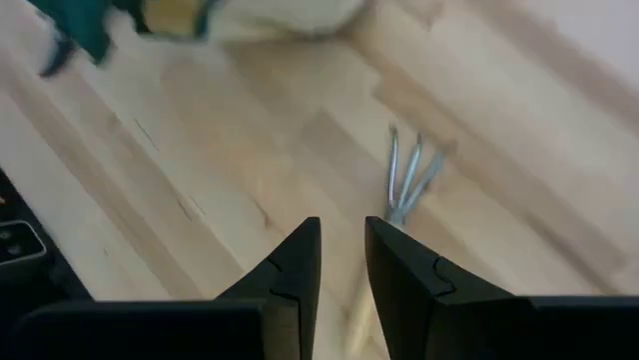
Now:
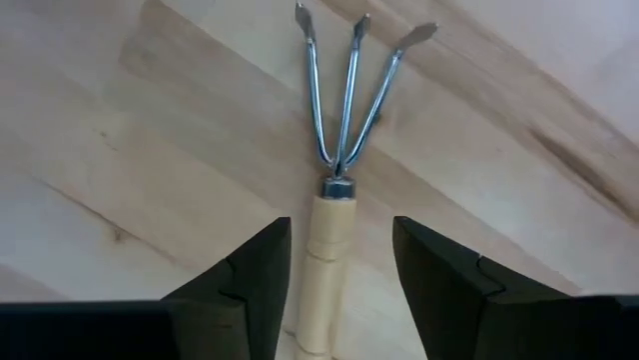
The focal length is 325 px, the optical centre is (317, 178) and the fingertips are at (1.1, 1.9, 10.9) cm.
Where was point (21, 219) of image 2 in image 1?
[225, 204]
